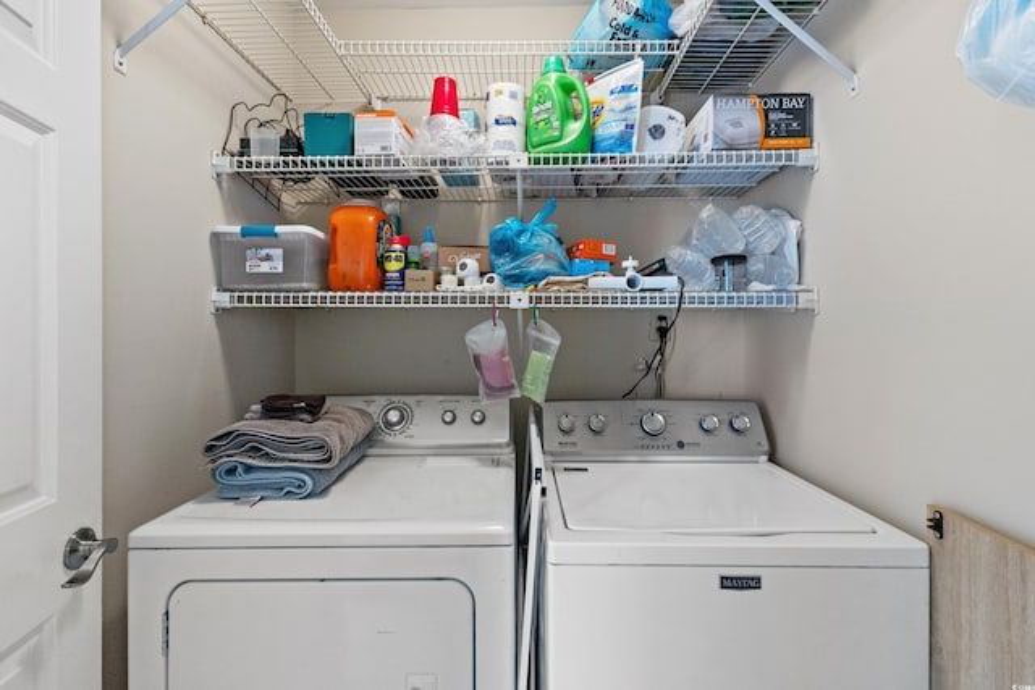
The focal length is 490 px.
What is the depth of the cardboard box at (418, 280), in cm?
149.7
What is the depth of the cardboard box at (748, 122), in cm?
140.3
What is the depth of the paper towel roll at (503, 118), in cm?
150.1
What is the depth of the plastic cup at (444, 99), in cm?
148.5
